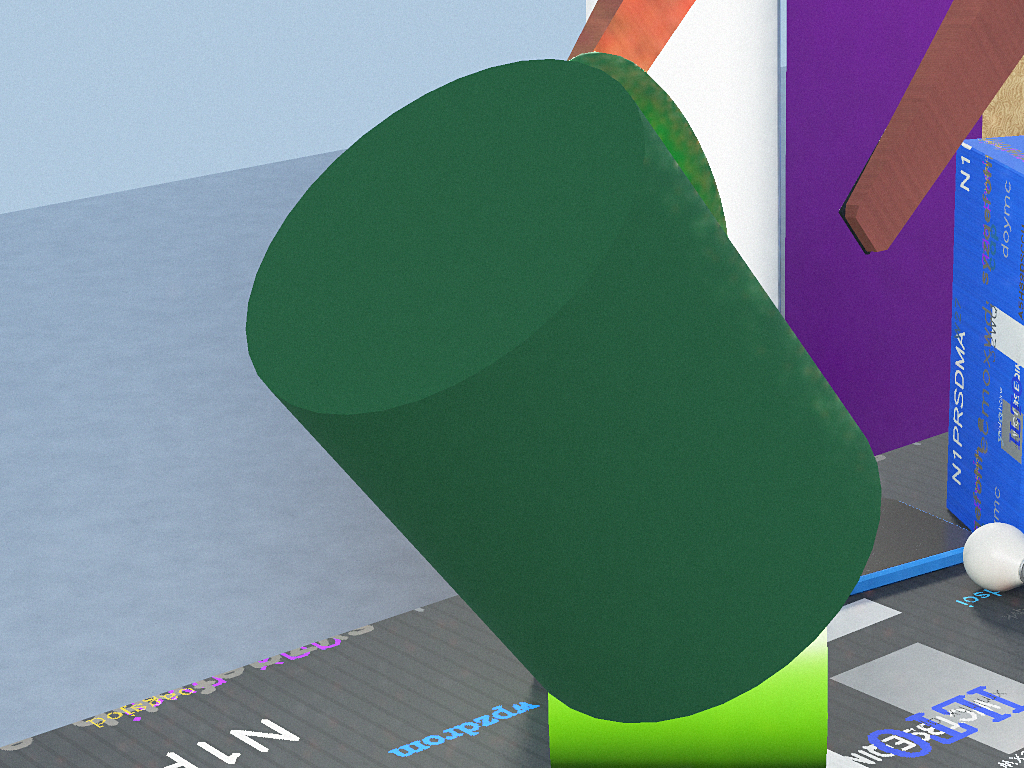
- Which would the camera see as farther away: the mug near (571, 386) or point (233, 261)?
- point (233, 261)
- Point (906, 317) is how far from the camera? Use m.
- 3.36 metres
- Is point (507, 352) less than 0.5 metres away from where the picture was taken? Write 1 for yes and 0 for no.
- 1
